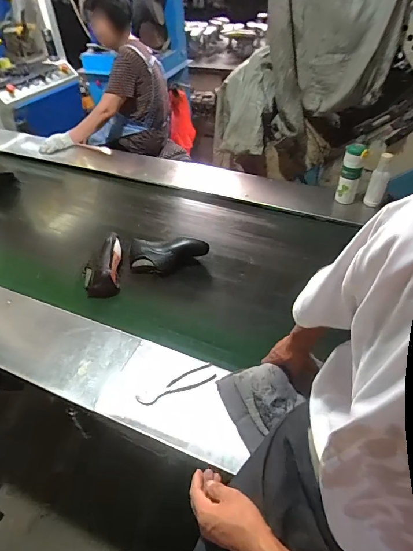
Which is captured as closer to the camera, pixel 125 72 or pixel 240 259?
pixel 240 259

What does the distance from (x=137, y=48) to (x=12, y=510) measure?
2039mm

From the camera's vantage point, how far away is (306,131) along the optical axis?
1.694m

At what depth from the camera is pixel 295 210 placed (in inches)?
57.60

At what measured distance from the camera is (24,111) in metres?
2.275

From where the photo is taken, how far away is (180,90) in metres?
2.541

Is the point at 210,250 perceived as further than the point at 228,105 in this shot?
No

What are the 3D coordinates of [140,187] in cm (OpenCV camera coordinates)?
(-30.2, -40.2, 164.4)

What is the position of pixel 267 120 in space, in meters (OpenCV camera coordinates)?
(0.310, -0.789, 1.832)

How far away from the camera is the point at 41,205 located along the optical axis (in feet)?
5.774

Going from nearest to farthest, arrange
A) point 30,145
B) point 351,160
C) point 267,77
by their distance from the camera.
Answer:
point 351,160, point 267,77, point 30,145

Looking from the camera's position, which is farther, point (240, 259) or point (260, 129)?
point (260, 129)

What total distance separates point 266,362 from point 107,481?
766mm

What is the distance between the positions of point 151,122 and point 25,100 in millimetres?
893

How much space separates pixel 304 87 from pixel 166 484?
5.581 ft

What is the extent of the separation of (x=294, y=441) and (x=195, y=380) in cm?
34.8

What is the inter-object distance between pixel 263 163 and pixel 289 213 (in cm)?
48.5

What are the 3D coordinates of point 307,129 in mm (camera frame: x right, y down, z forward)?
(474, -686, 1693)

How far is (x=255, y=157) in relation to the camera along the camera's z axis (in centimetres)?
183.0

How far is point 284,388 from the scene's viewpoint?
0.768 meters

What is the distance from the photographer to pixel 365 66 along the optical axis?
5.123 feet

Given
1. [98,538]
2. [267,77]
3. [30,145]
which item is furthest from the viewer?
[30,145]

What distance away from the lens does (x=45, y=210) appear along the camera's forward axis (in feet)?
5.835
